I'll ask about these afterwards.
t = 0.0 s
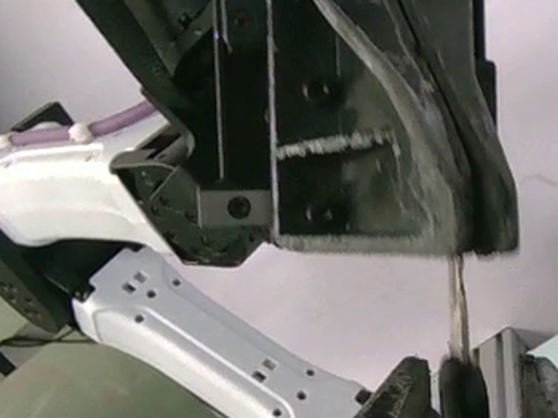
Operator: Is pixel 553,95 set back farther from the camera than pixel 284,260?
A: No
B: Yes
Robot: A: No
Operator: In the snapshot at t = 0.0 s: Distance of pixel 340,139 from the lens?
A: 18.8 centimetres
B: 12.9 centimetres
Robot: A: 18.8 centimetres
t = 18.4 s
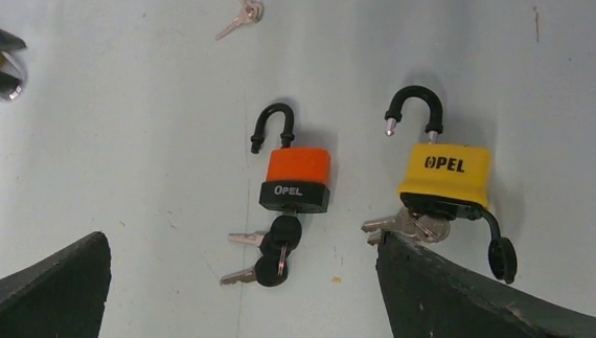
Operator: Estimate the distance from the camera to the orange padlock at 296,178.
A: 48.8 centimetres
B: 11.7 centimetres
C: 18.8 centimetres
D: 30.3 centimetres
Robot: D: 30.3 centimetres
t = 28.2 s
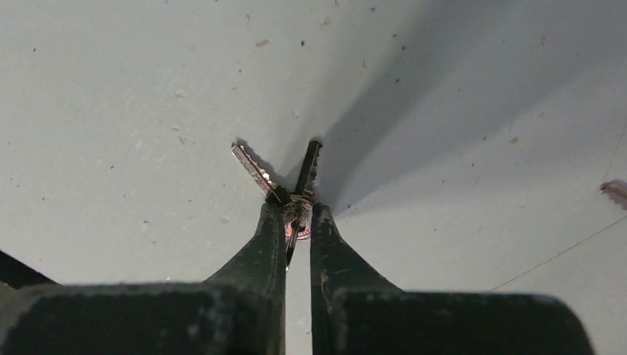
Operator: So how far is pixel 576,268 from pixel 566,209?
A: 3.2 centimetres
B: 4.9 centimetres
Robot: A: 3.2 centimetres
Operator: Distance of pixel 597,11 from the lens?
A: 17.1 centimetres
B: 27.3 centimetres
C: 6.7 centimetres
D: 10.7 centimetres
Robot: D: 10.7 centimetres
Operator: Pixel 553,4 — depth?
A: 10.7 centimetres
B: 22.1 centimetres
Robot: A: 10.7 centimetres
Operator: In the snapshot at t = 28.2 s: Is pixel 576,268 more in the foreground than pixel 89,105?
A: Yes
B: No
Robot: B: No
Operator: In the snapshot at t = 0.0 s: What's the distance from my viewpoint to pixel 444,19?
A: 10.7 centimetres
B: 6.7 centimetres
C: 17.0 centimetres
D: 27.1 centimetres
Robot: C: 17.0 centimetres
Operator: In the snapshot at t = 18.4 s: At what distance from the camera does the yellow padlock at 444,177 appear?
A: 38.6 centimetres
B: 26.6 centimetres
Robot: B: 26.6 centimetres
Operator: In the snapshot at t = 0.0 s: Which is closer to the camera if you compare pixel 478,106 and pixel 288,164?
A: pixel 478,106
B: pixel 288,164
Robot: A: pixel 478,106
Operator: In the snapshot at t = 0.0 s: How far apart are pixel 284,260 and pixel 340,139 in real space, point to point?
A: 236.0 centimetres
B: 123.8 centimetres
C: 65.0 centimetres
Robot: C: 65.0 centimetres
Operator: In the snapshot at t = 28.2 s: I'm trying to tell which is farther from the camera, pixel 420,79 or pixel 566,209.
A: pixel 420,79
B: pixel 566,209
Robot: B: pixel 566,209
